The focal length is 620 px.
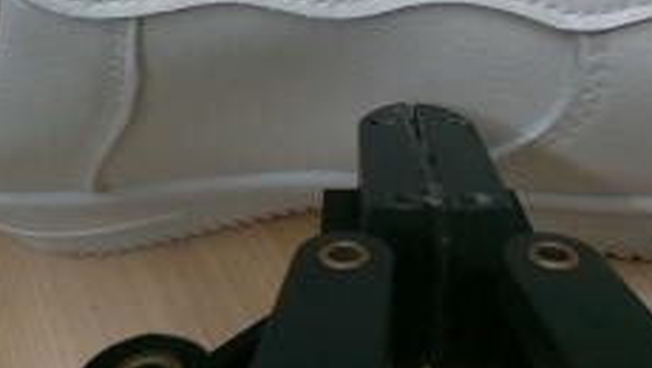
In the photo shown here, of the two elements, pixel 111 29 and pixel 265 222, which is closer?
pixel 111 29

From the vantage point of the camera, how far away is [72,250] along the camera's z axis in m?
0.18

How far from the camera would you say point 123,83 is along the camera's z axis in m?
0.12

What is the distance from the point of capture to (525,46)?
9.1cm

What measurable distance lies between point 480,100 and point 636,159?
0.090 ft

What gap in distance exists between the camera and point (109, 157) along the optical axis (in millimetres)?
142

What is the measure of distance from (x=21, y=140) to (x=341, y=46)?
0.269ft

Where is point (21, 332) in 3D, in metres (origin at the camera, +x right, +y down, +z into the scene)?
(-0.086, 0.042, 0.184)

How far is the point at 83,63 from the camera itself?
122mm

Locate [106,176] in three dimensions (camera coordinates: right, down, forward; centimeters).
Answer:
(-5.2, -0.2, 14.9)

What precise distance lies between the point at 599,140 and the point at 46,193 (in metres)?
0.13

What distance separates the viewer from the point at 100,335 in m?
0.17

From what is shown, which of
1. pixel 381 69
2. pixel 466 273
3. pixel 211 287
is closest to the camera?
pixel 466 273

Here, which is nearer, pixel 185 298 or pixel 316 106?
pixel 316 106

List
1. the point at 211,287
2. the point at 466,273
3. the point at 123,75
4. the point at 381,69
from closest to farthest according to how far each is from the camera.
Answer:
the point at 466,273, the point at 381,69, the point at 123,75, the point at 211,287

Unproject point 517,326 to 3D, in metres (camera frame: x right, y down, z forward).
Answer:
(0.021, 0.015, 0.067)

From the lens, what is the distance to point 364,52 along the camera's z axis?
9.6 cm

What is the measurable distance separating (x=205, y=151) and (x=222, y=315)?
0.05 m

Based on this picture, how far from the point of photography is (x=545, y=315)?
0.06 meters

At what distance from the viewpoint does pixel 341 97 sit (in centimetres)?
10.5

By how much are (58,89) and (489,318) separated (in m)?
0.10

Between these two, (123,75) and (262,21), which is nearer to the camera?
(262,21)

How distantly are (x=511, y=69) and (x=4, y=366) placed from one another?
162 mm
